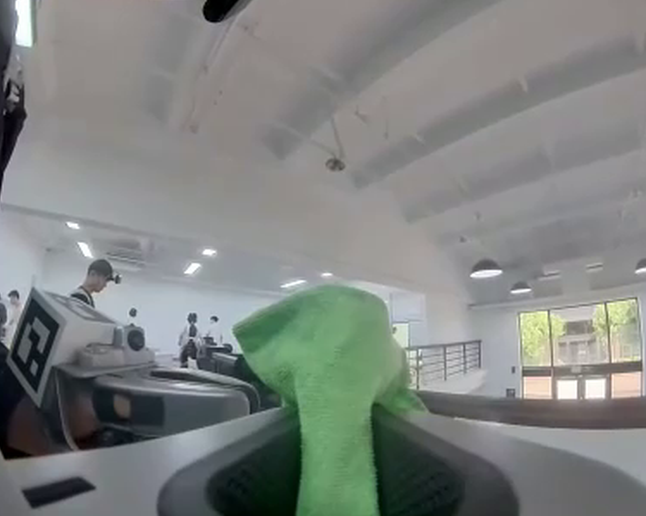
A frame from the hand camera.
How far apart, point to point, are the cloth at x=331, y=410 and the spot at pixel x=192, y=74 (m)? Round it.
~2.81 m
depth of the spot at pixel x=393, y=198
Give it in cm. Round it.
~431 cm
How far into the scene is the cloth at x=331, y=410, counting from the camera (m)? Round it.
~0.09 m
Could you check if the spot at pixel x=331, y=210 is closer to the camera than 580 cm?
yep
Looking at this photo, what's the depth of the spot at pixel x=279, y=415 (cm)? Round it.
~9 cm
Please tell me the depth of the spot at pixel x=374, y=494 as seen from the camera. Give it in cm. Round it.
~8 cm
